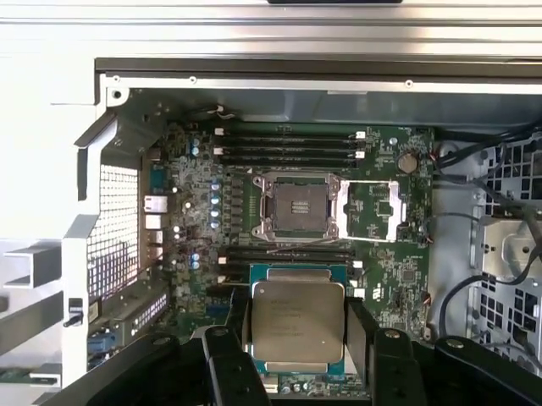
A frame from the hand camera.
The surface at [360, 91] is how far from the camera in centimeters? 21.6 cm.
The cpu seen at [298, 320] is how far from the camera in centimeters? 15.7 cm.
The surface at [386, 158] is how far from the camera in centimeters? 36.2 cm.
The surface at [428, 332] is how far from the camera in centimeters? 37.8 cm.
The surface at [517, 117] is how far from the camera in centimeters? 30.8 cm.
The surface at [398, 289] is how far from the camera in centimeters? 37.0 cm.
